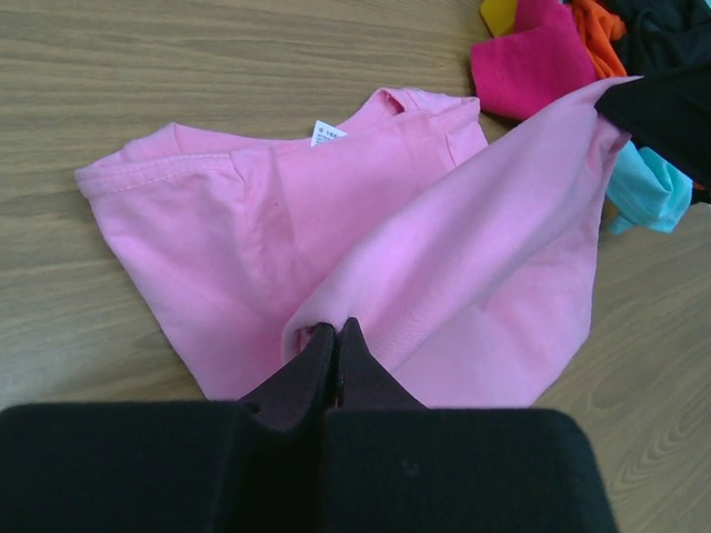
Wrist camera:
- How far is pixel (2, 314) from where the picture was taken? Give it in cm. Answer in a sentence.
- It's 18.4 cm away.
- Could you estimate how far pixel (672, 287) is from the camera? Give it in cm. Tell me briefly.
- Estimated at 47.7 cm.
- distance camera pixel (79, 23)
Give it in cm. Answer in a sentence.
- It's about 22.6 cm away.
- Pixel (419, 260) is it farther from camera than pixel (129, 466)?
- Yes.
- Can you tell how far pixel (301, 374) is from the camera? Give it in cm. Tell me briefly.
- Roughly 9.3 cm.
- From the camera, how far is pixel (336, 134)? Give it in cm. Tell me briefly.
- Roughly 28.7 cm.
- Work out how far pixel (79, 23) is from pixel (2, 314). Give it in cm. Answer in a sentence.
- I'd say 15.4 cm.
